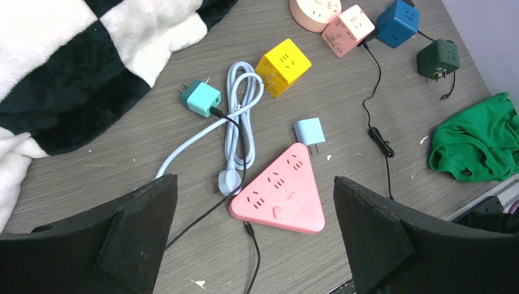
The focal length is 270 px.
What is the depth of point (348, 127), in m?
0.486
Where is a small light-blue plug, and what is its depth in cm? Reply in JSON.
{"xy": [309, 130], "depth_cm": 42.8}
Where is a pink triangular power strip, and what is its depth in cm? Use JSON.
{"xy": [284, 193], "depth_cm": 37.7}
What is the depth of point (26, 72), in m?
0.238
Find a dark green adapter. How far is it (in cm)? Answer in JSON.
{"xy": [437, 58], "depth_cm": 54.0}
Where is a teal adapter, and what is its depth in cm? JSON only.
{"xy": [202, 98], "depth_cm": 37.9}
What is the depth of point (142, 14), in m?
0.305
